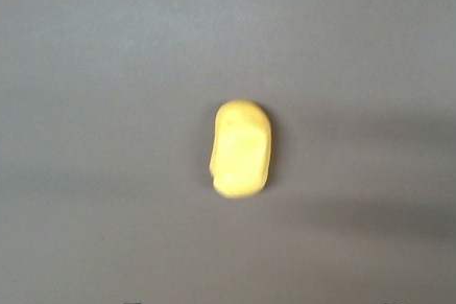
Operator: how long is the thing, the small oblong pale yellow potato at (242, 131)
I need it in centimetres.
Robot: 9.1 centimetres
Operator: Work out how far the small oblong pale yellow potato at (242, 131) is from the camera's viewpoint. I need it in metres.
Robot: 0.369 metres
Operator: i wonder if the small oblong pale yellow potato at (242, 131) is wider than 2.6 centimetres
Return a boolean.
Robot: true
